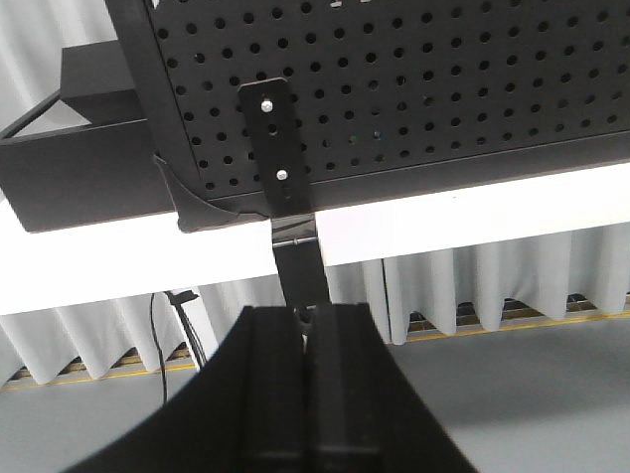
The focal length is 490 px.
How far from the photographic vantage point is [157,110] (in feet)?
0.968

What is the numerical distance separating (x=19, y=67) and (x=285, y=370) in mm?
1097

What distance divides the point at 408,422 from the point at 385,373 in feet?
0.050

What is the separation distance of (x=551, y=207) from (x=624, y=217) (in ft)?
0.162

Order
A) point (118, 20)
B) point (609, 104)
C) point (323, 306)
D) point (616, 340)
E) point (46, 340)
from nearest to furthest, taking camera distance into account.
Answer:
point (323, 306)
point (118, 20)
point (609, 104)
point (616, 340)
point (46, 340)

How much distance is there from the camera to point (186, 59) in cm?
27.8

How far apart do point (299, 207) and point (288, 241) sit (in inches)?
1.25

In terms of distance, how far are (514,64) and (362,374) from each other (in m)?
0.260

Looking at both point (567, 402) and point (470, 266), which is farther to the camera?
point (470, 266)

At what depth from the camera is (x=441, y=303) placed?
129.6cm

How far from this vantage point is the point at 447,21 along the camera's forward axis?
0.274m

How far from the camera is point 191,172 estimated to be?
0.320 meters

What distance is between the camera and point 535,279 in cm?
130.3

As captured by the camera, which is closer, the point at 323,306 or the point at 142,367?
the point at 323,306

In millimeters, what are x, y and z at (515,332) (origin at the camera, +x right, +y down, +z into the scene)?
(536, 256, 1346)

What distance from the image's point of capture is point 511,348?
51.51 inches

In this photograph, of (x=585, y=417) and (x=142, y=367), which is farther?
(x=142, y=367)

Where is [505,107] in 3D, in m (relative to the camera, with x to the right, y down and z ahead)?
(0.118, -0.080, 0.304)

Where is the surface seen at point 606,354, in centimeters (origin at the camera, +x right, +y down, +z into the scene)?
(71.9, 29.0, 124.8)

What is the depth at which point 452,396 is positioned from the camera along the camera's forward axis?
1216 millimetres

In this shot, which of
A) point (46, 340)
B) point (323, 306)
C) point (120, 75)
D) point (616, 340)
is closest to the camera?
point (323, 306)

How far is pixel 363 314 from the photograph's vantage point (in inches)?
4.36
